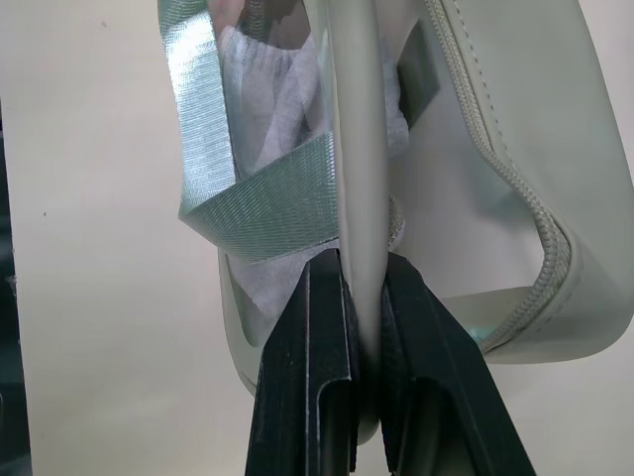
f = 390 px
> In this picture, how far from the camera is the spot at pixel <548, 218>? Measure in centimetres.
8.1 cm
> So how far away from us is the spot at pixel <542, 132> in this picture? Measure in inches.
3.8 in
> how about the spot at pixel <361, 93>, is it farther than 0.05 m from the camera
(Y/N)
Y
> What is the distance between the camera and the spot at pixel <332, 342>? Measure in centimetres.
6.1 cm
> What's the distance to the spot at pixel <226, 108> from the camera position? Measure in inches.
5.8 in
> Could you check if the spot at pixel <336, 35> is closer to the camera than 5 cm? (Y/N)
N
